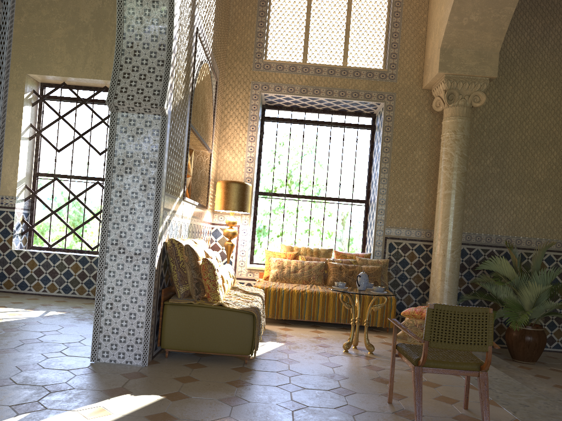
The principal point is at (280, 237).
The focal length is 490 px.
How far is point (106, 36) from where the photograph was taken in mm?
10986

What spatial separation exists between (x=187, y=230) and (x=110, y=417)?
4117mm

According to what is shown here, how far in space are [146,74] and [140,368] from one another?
358 cm

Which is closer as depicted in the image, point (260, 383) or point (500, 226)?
point (260, 383)

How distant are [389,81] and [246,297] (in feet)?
21.2

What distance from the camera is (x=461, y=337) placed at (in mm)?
4560

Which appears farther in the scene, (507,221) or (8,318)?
(507,221)

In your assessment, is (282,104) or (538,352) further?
(282,104)

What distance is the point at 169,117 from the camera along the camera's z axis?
6.19m

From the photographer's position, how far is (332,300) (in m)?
9.64

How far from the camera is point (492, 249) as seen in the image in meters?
11.0

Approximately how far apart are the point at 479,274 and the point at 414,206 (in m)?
2.16

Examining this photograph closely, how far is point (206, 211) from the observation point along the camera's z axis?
32.4 ft

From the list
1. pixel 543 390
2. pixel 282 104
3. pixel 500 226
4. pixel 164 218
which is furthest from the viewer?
pixel 282 104

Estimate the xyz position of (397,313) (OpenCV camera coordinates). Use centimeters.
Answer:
(263, 171, 1100)

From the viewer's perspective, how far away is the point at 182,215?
7519 mm

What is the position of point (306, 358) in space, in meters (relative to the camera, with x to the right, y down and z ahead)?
(0.37, 1.75, 7.06)

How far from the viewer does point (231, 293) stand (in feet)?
24.6

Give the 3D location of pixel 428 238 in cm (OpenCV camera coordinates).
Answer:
(334, 3, 1101)

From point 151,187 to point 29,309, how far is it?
16.0ft

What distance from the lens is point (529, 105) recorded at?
11.0 meters

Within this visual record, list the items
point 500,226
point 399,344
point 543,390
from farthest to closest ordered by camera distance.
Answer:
1. point 500,226
2. point 543,390
3. point 399,344

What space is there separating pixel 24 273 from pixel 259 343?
20.9ft
